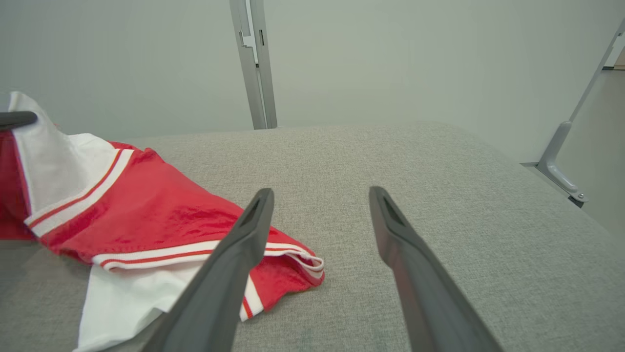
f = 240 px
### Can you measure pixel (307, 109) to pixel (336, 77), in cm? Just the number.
12.4

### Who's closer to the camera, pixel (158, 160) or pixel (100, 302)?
pixel (100, 302)

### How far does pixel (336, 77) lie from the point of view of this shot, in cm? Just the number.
67.9

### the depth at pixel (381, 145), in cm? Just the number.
37.2

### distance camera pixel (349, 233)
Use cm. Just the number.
22.9

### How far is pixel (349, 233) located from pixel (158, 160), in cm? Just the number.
25.5

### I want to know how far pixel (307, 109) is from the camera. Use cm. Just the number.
72.9

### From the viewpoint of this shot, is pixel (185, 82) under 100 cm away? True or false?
True.

